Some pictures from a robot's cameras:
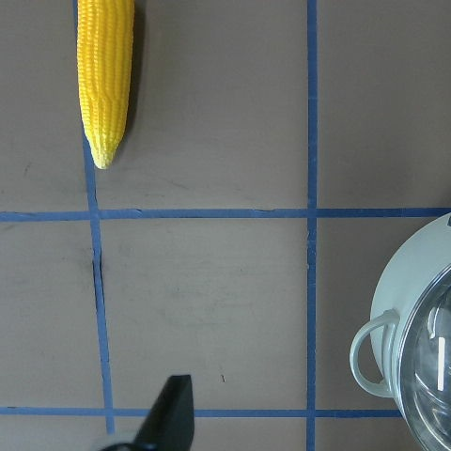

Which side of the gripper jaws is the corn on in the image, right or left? left
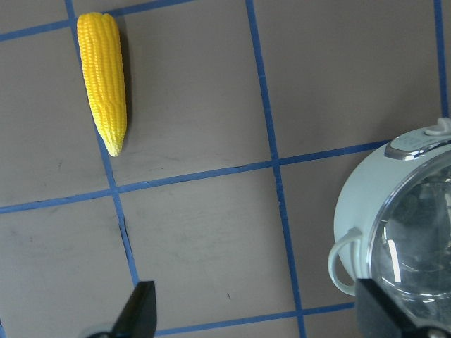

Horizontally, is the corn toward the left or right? left
